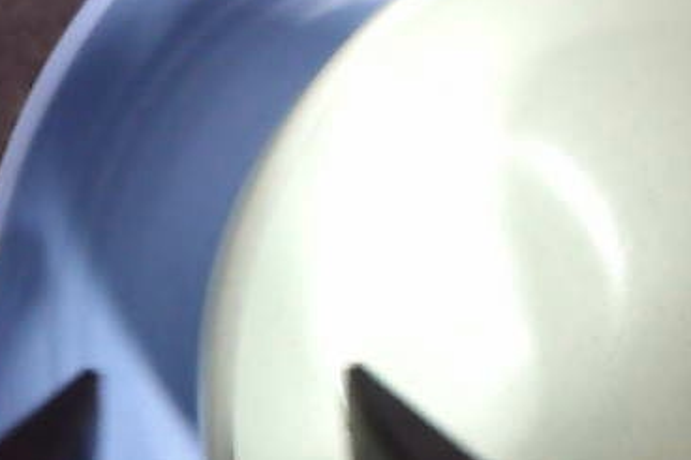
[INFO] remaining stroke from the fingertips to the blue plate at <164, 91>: 4.5 centimeters
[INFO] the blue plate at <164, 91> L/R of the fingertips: left
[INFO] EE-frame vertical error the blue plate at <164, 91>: 3.3 centimeters up
